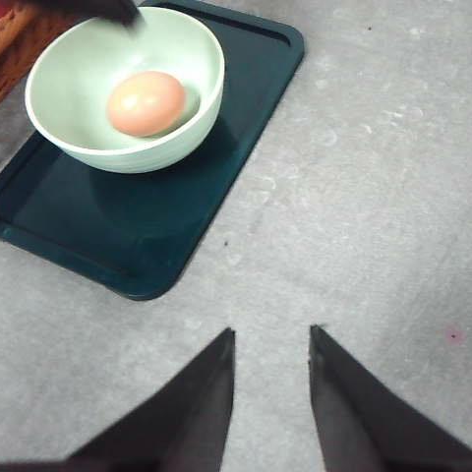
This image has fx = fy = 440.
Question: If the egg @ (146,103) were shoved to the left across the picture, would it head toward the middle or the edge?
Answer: The edge

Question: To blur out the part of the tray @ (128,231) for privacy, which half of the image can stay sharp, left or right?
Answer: Right

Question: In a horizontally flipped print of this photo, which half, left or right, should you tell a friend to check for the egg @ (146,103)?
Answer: Right

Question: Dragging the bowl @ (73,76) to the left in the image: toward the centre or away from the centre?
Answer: Away from the centre

